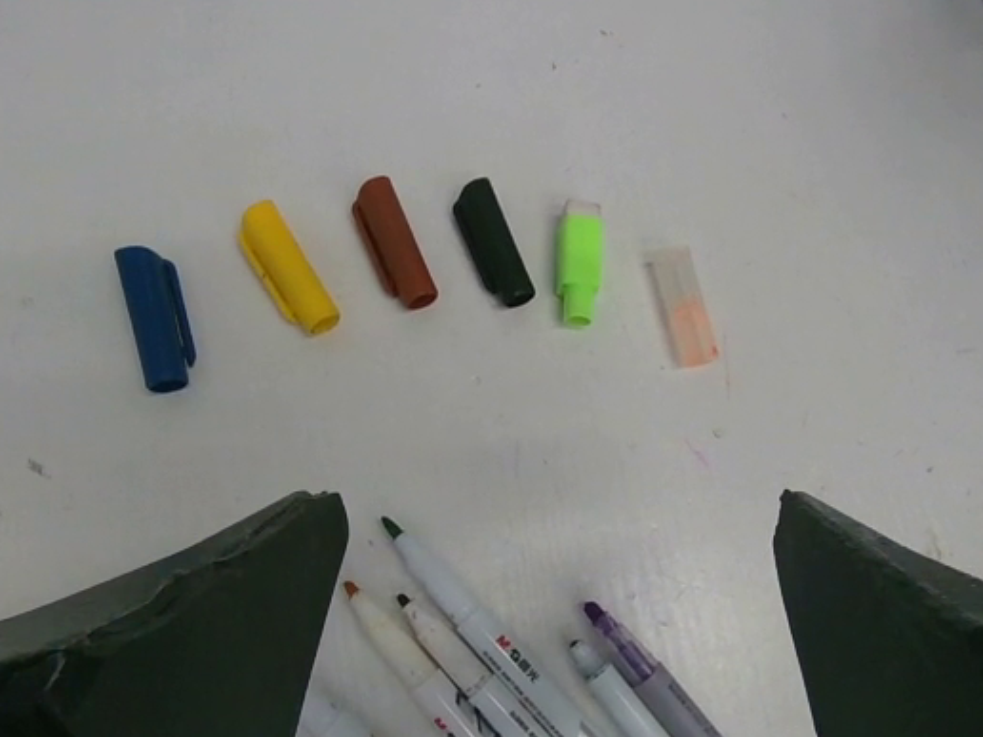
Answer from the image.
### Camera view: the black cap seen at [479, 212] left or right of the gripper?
Left.

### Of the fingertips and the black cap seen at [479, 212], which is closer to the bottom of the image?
The fingertips.

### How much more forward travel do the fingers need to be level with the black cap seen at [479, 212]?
4.6 in.

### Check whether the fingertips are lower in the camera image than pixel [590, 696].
No.

